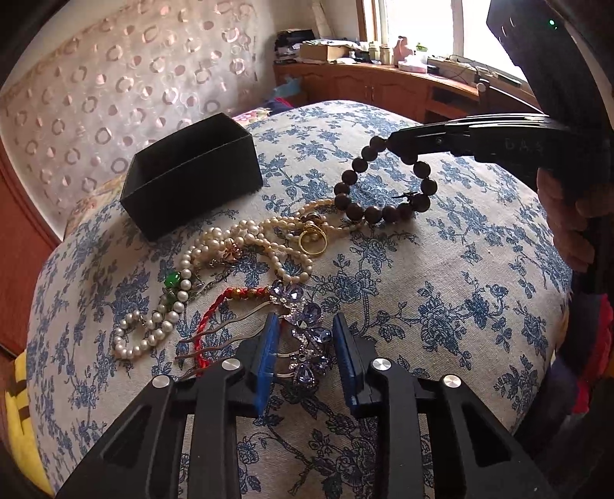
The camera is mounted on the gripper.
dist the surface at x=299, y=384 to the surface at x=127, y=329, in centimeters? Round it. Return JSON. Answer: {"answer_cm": 14}
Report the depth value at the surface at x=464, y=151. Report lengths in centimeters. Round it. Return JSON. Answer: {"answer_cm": 9}
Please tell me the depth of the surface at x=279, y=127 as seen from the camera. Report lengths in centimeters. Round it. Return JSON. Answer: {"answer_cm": 32}
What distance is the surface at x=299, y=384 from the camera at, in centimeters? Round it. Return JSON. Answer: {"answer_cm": 11}
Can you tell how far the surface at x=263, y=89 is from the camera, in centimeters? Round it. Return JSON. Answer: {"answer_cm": 172}
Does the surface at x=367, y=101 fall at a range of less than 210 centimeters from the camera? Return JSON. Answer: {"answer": true}
